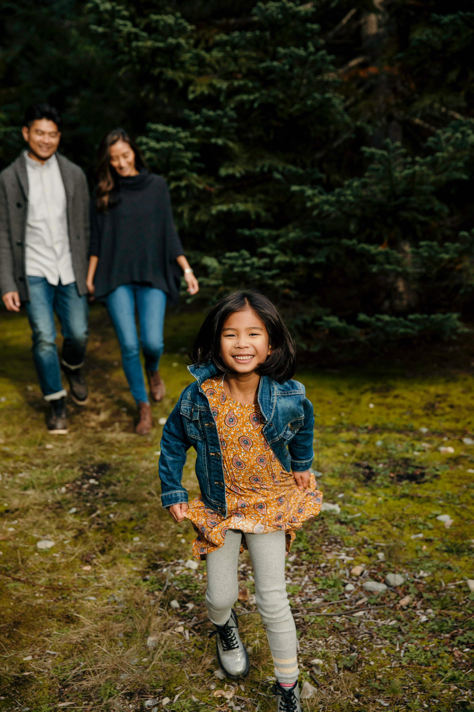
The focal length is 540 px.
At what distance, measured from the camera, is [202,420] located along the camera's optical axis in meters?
2.10

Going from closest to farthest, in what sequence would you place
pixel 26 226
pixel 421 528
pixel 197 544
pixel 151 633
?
1. pixel 197 544
2. pixel 151 633
3. pixel 421 528
4. pixel 26 226

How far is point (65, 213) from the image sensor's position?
14.7ft

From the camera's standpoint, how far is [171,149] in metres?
5.27

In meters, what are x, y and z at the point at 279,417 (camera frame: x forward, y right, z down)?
(2.05, 0.16, 0.23)

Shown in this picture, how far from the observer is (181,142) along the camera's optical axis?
17.8ft

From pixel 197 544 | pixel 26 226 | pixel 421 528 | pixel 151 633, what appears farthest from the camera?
pixel 26 226

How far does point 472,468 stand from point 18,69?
29.6ft

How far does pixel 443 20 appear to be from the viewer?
460cm

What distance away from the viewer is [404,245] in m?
6.44

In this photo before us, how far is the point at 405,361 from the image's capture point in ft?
19.6

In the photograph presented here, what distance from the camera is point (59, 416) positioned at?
4.68 m

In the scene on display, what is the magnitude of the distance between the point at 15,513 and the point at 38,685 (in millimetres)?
1451

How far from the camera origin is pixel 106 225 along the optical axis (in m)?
4.41

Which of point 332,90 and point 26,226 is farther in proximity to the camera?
point 332,90

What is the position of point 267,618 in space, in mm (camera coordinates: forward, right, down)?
(2021, 113, 982)

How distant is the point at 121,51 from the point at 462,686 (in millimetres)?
5682

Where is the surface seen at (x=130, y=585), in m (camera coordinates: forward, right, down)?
(2.87, -0.57, 1.22)

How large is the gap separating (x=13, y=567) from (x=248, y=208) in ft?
12.9

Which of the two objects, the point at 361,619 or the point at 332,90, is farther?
the point at 332,90

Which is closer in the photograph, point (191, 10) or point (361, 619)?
point (361, 619)

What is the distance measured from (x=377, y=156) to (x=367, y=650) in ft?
12.3

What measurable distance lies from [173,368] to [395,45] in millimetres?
4202
